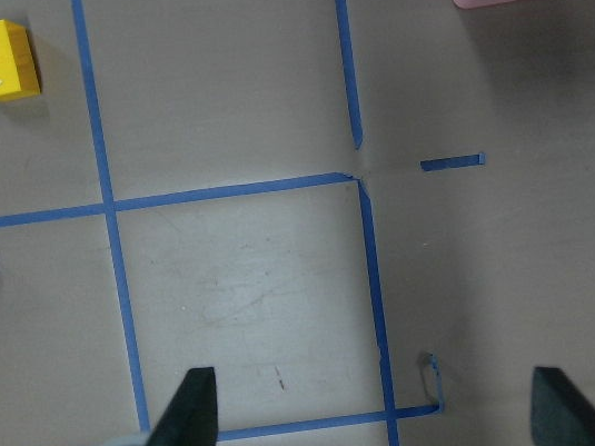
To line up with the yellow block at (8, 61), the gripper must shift left.
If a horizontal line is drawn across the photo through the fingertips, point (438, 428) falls below it.
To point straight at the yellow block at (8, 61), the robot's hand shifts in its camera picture up.
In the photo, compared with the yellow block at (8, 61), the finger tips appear lower.
